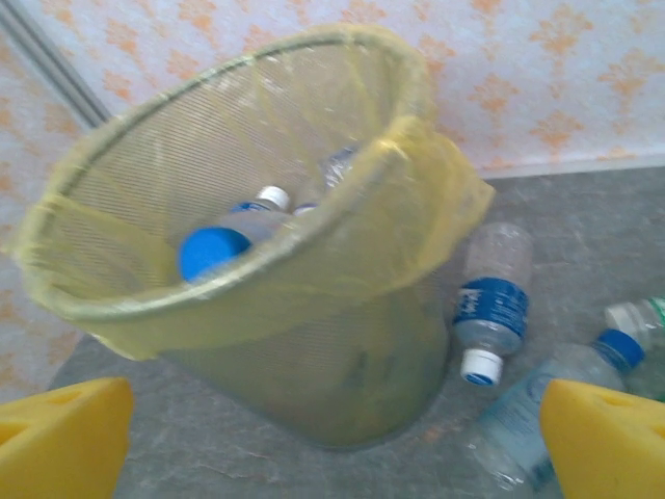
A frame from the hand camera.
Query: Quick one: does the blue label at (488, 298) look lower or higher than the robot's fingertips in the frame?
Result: The blue label at (488, 298) is higher in the frame.
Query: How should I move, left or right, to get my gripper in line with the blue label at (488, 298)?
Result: Hmm, right.
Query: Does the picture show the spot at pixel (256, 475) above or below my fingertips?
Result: The spot at pixel (256, 475) appears below the fingertips in the picture.
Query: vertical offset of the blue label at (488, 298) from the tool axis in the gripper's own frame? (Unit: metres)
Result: Move the gripper 0.129m down.
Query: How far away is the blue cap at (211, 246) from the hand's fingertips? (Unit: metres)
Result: The blue cap at (211, 246) is 0.104m away.
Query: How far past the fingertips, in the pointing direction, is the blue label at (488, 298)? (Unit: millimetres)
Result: The blue label at (488, 298) is 237mm ahead.
